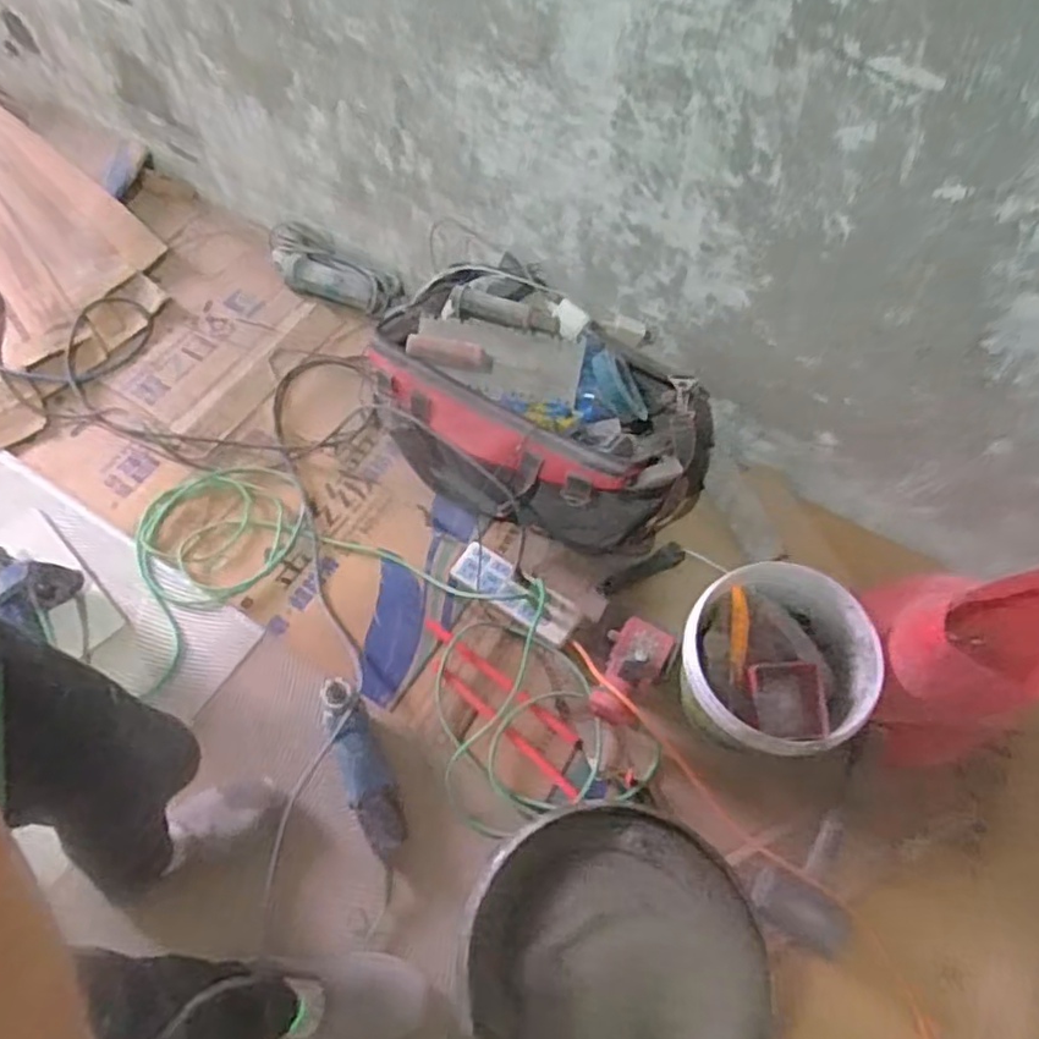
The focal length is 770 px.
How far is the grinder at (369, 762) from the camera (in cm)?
112.8
